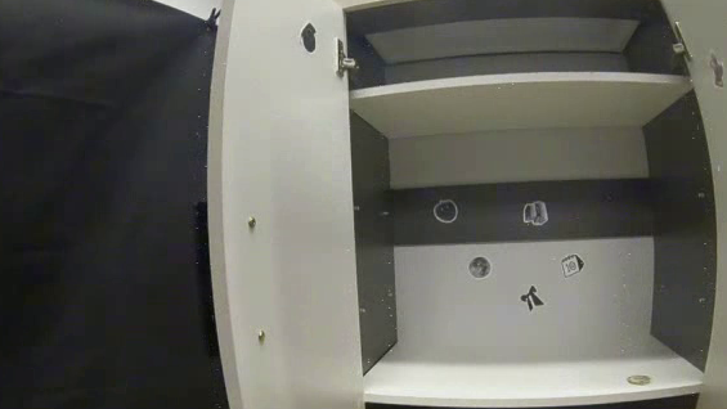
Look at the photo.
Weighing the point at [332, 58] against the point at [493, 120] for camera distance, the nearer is the point at [332, 58].
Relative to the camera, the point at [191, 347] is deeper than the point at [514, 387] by 54.7 centimeters.
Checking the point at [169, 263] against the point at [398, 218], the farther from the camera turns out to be the point at [169, 263].
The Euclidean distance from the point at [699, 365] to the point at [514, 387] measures 26.5 centimeters.
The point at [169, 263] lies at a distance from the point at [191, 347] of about 27.4 centimeters.
